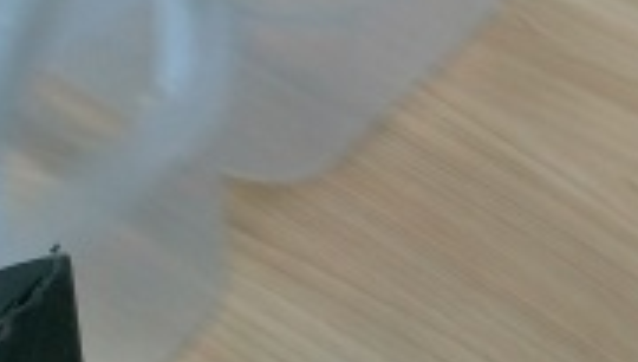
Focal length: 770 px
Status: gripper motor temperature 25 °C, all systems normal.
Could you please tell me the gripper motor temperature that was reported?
The reported gripper motor temperature is 25 °C.
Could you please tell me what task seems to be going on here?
A gripper seems to be moving close to a translucent, pale item, perhaps to handle it.
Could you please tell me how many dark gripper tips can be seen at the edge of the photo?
Just one.
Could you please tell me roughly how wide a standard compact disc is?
A standard compact disc is about 12 centimetres across.
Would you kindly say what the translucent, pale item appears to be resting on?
On a light brown wood-grain surface.
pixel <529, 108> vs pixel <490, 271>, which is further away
pixel <529, 108>
